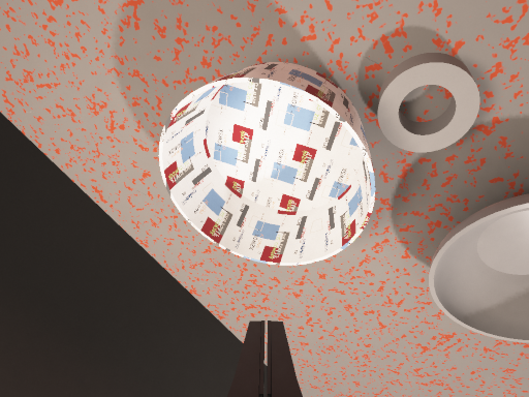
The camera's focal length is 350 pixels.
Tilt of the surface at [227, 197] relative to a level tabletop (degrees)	80
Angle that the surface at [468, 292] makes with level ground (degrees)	42
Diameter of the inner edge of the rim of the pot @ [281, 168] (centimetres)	14
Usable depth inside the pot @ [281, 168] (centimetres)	5
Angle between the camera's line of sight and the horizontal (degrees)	49
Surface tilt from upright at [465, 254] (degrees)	58
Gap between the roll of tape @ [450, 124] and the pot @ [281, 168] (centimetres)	1
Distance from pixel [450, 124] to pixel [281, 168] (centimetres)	12
